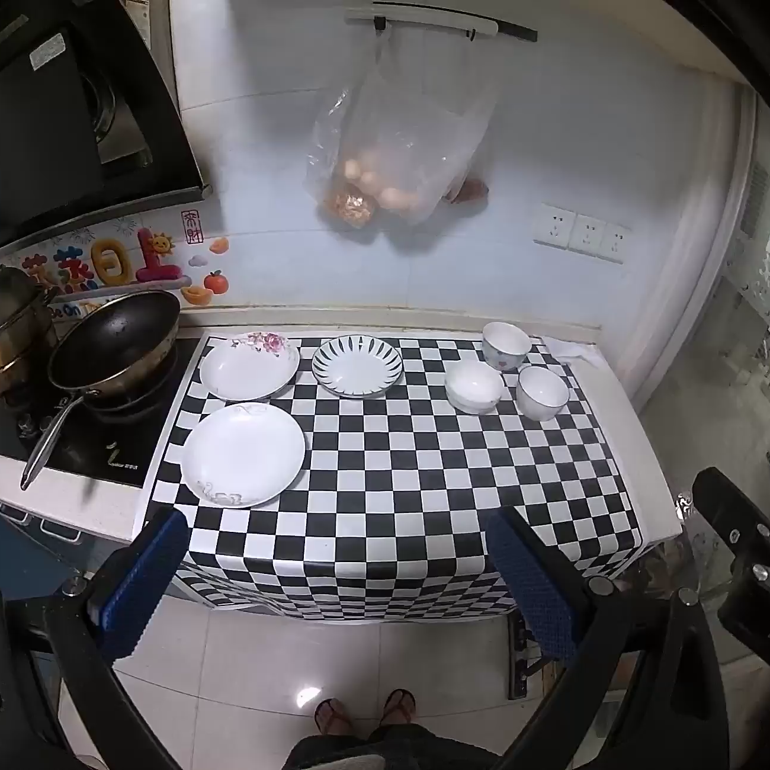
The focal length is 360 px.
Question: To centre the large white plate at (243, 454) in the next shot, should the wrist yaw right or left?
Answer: left

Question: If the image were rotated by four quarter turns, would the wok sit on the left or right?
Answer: left

